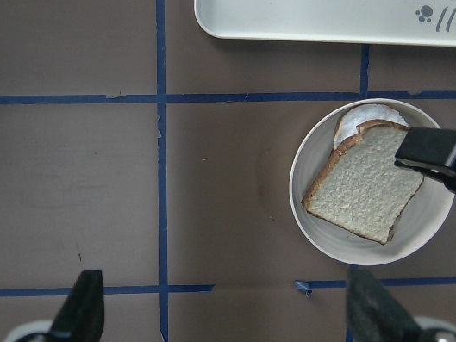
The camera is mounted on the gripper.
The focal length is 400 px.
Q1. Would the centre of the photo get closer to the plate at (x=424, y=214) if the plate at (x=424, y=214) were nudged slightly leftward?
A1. yes

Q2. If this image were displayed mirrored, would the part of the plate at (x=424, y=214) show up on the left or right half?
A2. left

